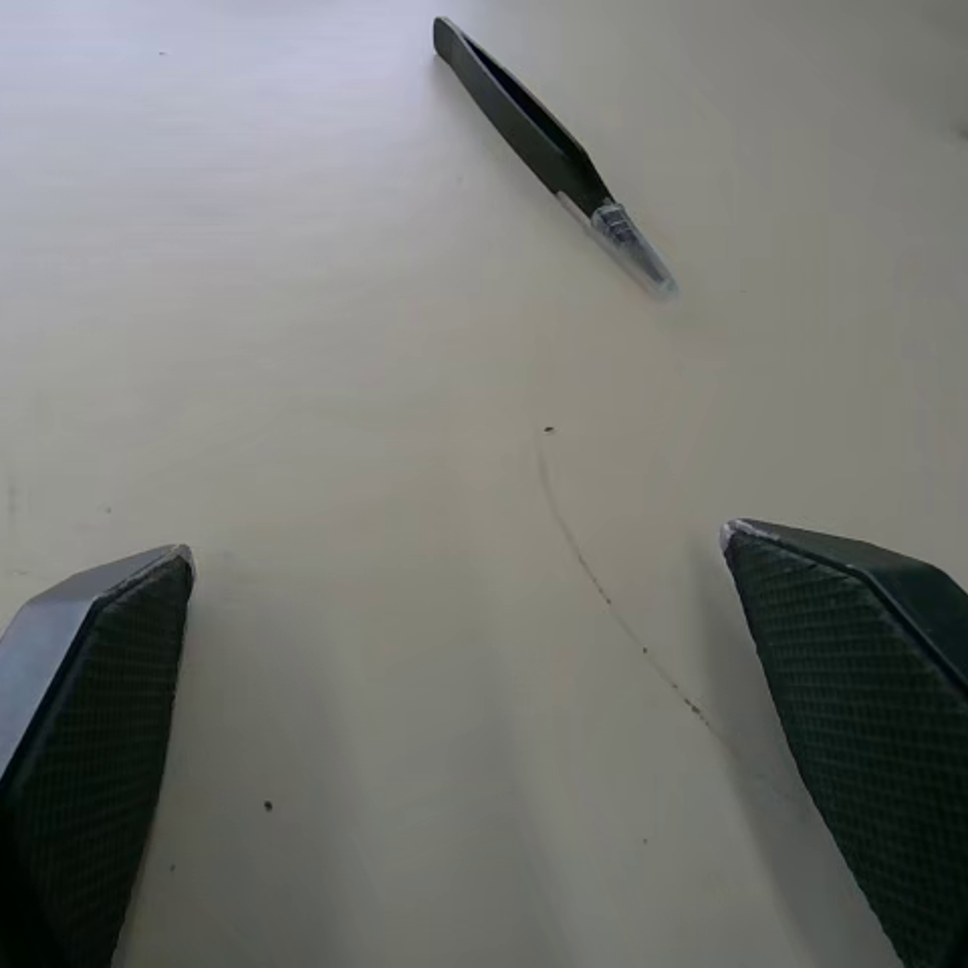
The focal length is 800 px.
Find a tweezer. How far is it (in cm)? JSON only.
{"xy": [539, 140], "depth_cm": 17.4}
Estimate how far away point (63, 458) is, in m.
0.115
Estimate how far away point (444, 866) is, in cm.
8.5
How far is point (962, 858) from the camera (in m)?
0.061
